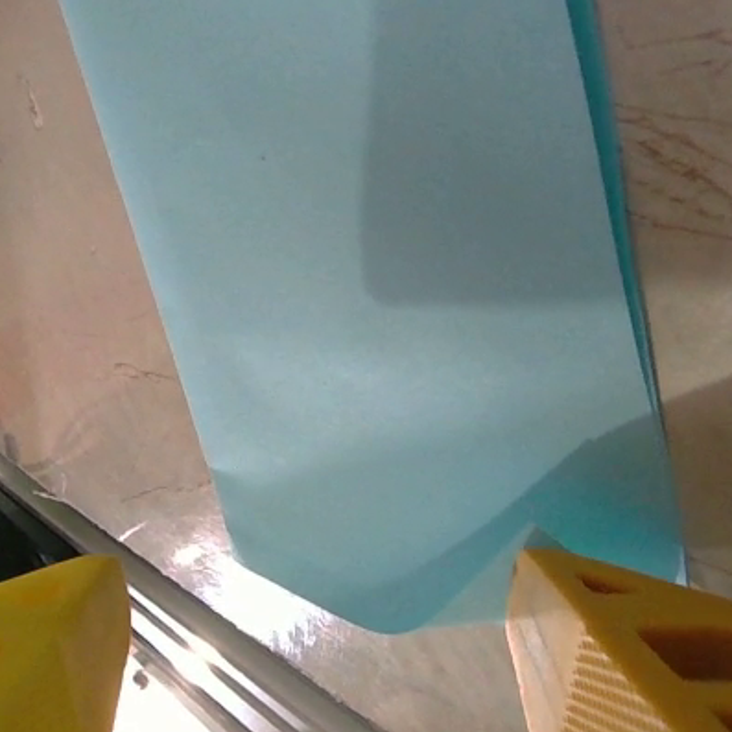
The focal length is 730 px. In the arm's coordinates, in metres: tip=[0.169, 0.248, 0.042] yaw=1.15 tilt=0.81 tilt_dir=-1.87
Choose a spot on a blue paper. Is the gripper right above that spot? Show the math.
Blue paper: at (332, 63)
Going straight down, the gripper lands at: (469, 467)
Error right in the image ≈ -0.027 m
Error up in the image ≈ 0.057 m
Image right, in the arm's axes = (cos(yaw), sin(yaw)) = (cos(1.15), sin(1.15)) = (0.408, 0.913)
Image up, in the arm's axes = (-sin(yaw), cos(yaw)) = (-0.913, 0.408)
Move = error right * image right + error up * image up = -0.027 * (0.408, 0.913) + 0.057 * (-0.913, 0.408) = (-0.063, -0.001) m
Target = tip + move = (0.169, 0.248) + (-0.063, -0.001) = (0.106, 0.247) m
Length of the move = sqrt((-0.063)^2 + (-0.001)^2) = 0.063 m
Lined up (within 0.02 m)? 0.063 >= 0.02, so no
